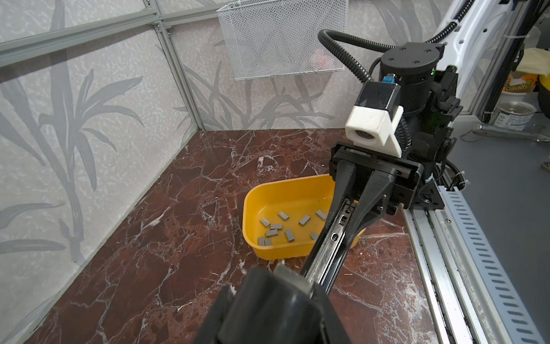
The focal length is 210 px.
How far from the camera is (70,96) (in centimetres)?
49.5

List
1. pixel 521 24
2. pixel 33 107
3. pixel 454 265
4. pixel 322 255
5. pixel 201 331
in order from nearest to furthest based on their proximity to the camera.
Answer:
pixel 201 331 < pixel 322 255 < pixel 454 265 < pixel 33 107 < pixel 521 24

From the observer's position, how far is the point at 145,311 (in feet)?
1.294

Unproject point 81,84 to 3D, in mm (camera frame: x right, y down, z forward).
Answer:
(-472, -199, 518)

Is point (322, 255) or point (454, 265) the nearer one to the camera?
point (322, 255)

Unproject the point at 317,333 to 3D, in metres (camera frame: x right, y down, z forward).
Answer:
(0.014, 0.049, 0.067)

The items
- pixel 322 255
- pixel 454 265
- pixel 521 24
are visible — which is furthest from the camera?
pixel 521 24

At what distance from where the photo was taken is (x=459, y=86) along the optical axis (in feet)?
1.235

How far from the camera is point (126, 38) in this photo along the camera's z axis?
62.9cm

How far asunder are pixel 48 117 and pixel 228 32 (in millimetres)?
491

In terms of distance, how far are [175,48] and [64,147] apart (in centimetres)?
48.9

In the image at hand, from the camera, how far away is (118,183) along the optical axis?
606 millimetres

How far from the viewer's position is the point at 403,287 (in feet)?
1.203

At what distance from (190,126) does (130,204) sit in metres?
0.402

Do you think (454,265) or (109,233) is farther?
(109,233)

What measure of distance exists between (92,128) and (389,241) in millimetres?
748

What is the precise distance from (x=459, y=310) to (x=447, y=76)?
33.5 centimetres

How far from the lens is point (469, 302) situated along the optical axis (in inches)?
13.28

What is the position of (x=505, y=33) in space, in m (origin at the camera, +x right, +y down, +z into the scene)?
(0.618, -0.346, 0.580)

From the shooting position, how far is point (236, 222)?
1.707 ft

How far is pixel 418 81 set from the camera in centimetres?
23.9

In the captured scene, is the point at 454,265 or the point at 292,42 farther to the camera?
the point at 292,42

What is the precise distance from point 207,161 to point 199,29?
419 millimetres
